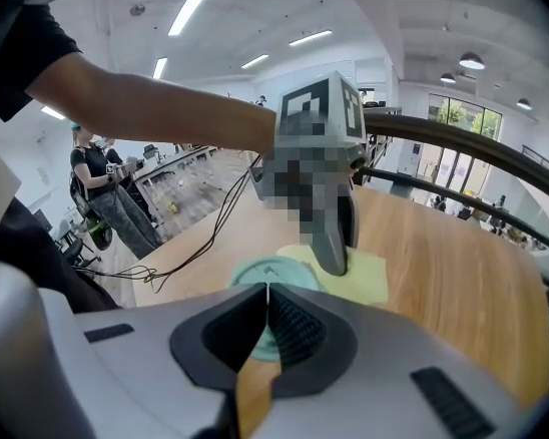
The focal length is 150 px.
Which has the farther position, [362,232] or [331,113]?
[362,232]

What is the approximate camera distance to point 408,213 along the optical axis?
0.38 meters

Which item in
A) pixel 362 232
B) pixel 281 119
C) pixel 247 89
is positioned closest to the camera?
pixel 281 119

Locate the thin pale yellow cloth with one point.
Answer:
[369, 273]

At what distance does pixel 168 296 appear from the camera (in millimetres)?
296

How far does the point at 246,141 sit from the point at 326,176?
10.2cm

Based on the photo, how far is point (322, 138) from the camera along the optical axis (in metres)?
0.10

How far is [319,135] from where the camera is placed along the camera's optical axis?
10.1cm

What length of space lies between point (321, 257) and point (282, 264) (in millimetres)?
38

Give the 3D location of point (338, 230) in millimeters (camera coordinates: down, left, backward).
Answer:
(10, -57, -131)

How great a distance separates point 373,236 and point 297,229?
20.4cm

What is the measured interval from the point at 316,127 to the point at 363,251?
0.32 meters

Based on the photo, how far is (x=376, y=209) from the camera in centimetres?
42.2

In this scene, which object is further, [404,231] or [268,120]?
[404,231]

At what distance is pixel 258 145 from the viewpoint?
0.549 feet

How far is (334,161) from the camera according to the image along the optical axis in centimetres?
12.7

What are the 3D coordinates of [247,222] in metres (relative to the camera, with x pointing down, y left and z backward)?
(0.008, 0.084, -0.471)

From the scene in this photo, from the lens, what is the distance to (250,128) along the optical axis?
0.15 metres
